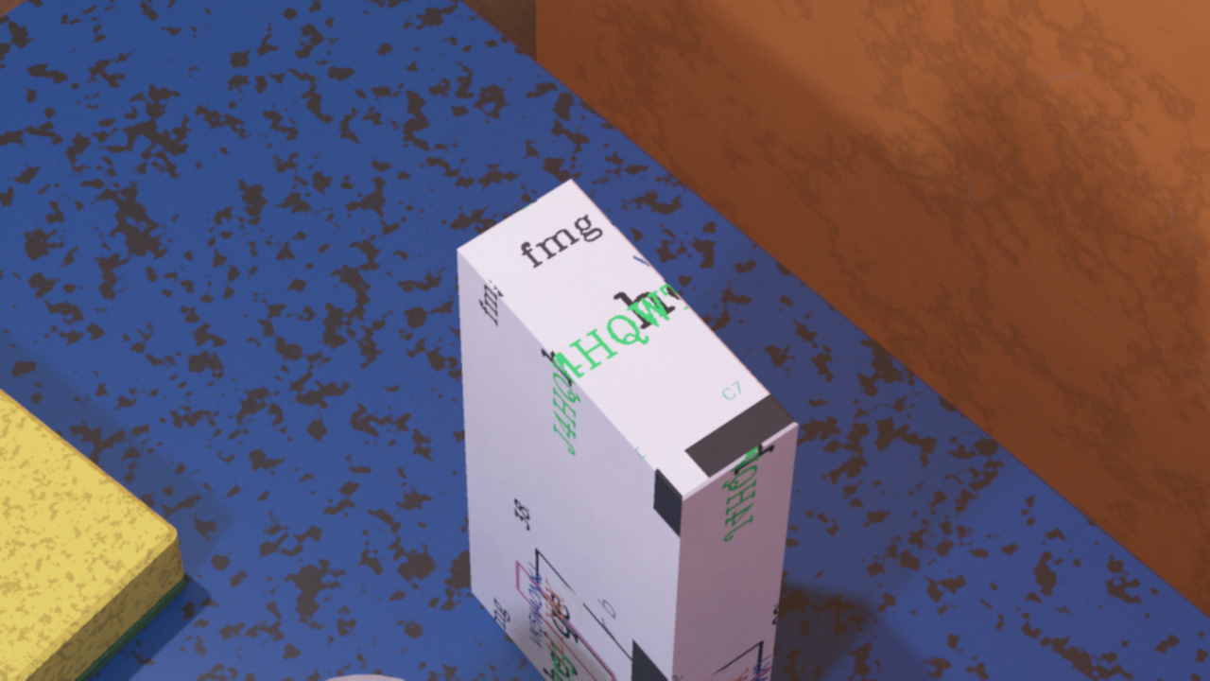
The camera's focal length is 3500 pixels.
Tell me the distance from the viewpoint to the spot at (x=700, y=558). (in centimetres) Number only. 89.7
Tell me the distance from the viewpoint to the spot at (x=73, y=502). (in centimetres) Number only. 103.5
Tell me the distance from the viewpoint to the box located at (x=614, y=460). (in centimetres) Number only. 88.9
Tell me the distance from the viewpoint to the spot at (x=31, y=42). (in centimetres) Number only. 116.9
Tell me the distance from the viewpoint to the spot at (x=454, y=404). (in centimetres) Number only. 109.4
